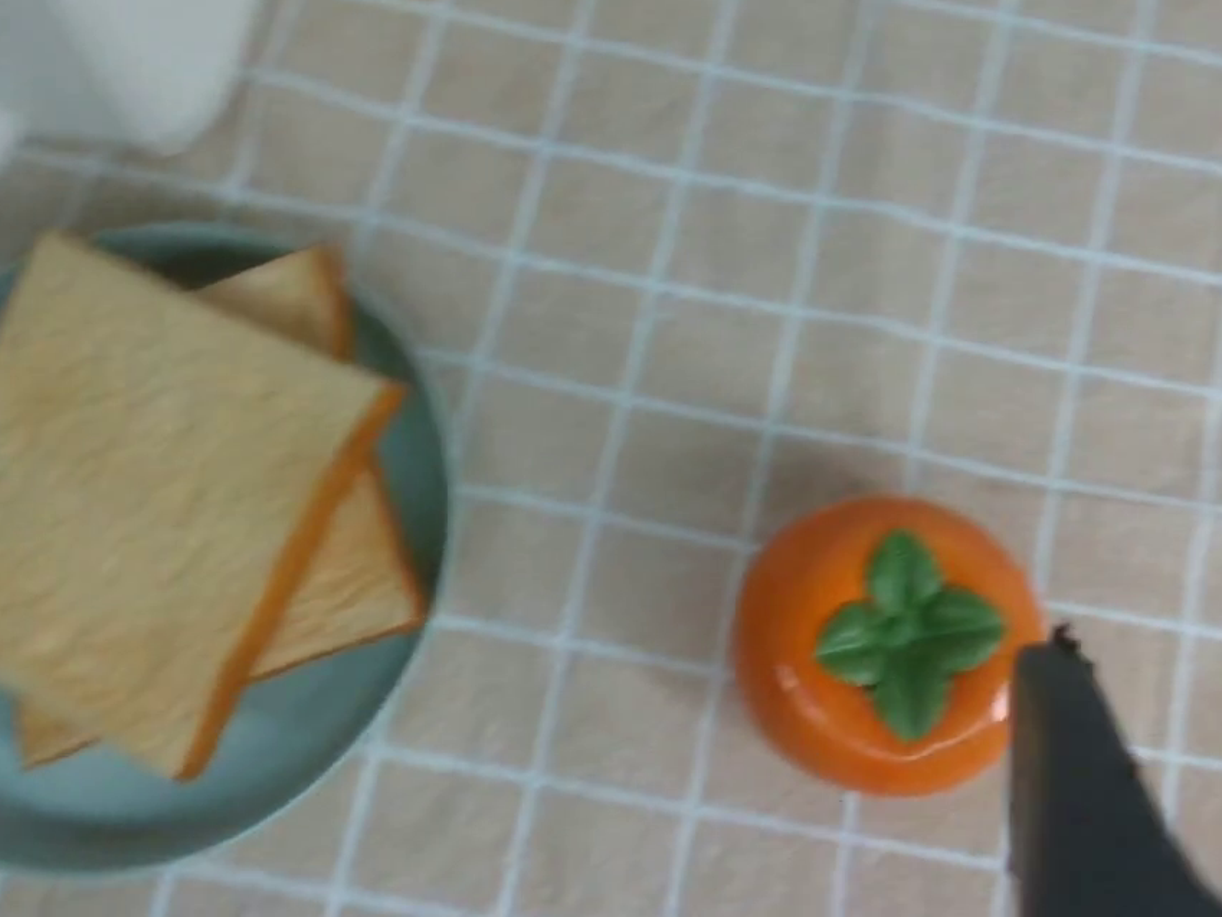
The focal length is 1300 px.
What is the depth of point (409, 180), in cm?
44.0
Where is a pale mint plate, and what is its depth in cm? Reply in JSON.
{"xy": [71, 818], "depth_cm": 37.6}
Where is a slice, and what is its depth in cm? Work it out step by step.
Location: (97, 540)
Edges: (16, 691), (220, 312)
Size in pixels = sqrt((220 - 16)^2 + (691 - 312)^2) = 430 px
Real size: about 11.7 cm
Distance from the camera = focal length * real size / size in pixels = 1300 * 11.7 / 430 = 35.4 cm
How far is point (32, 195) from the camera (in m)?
0.433
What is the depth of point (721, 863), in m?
0.387
